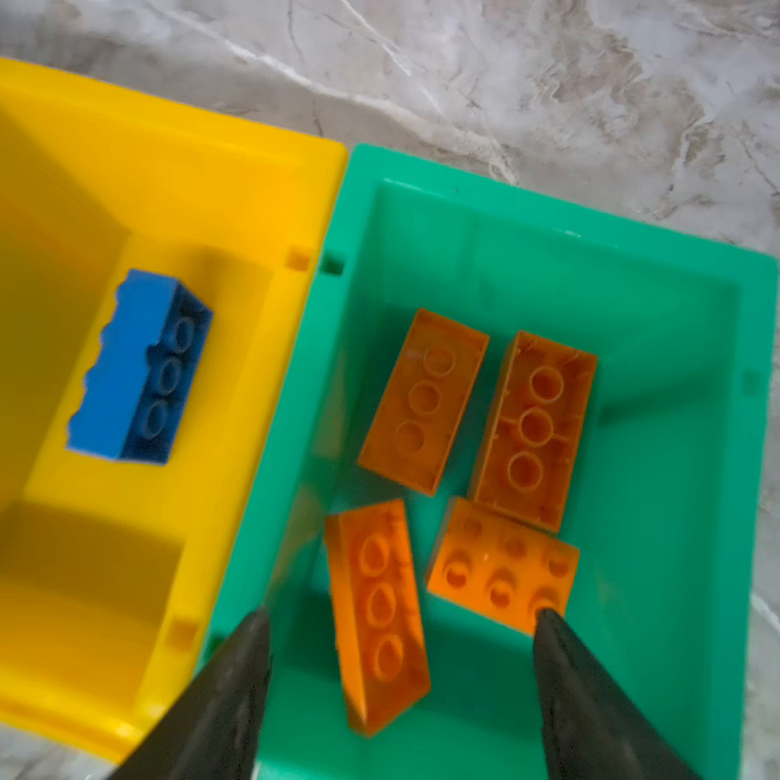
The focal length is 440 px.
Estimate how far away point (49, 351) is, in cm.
17.1
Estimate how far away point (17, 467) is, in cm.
16.9
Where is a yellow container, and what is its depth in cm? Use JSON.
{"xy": [6, 572], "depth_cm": 16.6}
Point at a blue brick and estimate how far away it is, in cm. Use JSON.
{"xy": [123, 426], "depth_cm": 15.2}
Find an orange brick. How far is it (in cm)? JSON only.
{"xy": [526, 459], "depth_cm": 16.0}
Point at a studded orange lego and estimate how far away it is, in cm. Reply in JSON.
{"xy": [383, 659], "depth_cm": 14.4}
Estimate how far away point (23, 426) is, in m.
0.17
